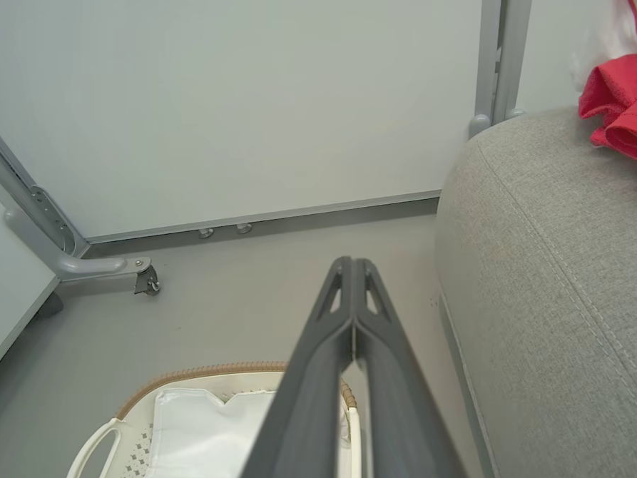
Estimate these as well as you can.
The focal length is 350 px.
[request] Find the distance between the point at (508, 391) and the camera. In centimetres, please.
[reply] 27.2 centimetres
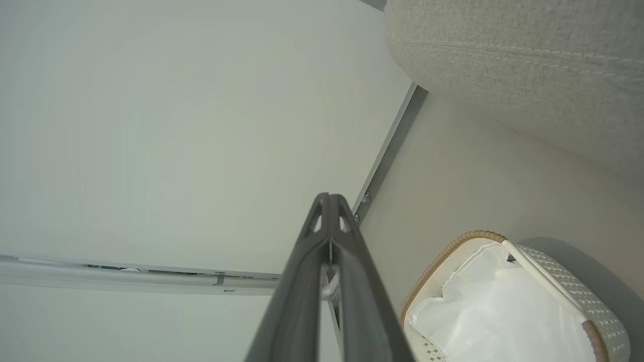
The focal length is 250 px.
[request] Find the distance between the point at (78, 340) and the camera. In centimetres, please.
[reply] 57.5 centimetres
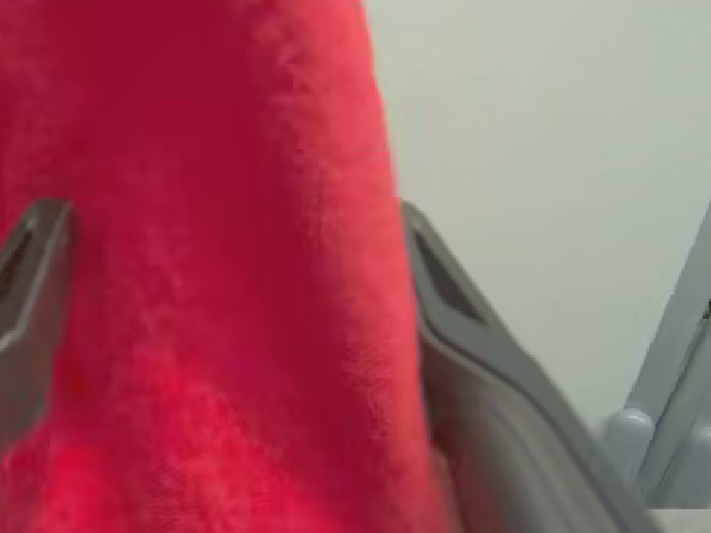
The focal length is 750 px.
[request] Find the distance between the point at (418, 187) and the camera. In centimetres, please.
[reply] 68.0 centimetres
